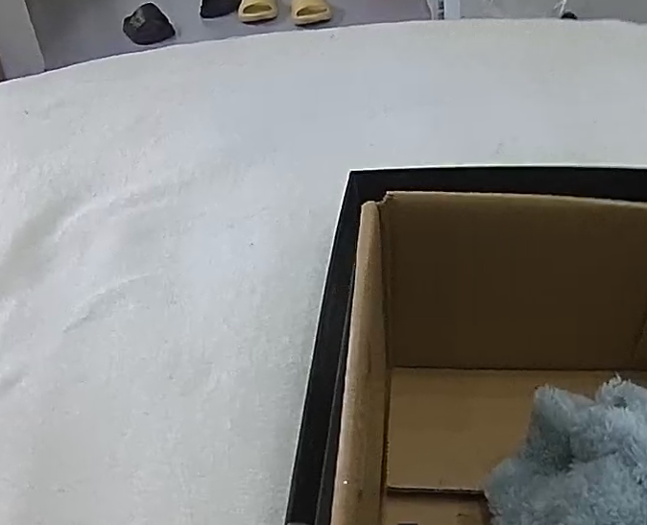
Input: Find the distance between pixel [245, 304] and the camera. Answer in centimetres.
Output: Roughly 38.4 cm from the viewpoint.
Input: Locate a fluffy blue-grey cloth with one point.
Output: [633, 500]
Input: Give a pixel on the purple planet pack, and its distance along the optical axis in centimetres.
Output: I'd need a view that shows the purple planet pack, and this one doesn't.
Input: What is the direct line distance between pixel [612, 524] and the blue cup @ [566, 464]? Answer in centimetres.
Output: I can't answer that: there isn't a blue cup in the photo.
